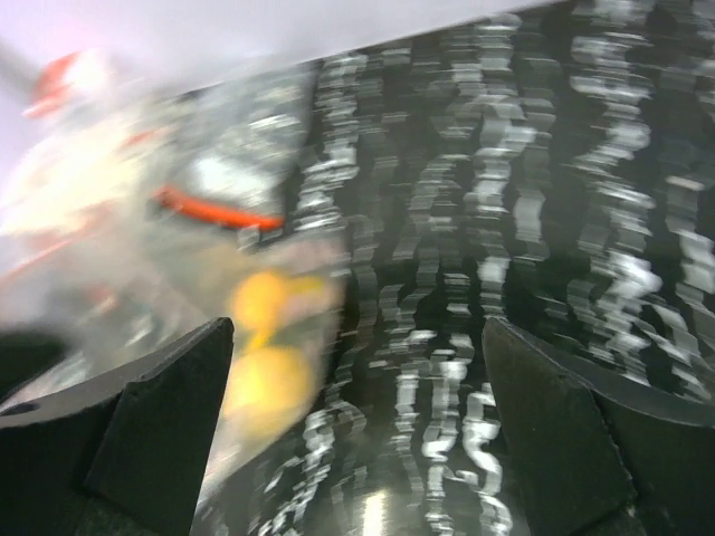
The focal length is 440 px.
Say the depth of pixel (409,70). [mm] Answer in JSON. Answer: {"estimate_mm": 579}
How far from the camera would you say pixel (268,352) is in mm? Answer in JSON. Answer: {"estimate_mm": 371}
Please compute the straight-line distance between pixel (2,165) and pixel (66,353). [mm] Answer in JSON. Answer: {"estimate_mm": 659}
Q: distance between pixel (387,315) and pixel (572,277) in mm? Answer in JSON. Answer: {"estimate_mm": 190}
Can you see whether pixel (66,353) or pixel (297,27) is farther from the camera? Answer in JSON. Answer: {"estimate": "pixel (297,27)"}
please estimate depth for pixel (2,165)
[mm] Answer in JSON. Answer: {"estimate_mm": 696}
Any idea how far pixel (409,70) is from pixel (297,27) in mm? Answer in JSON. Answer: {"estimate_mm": 171}
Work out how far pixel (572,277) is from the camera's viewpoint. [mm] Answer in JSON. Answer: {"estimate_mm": 420}
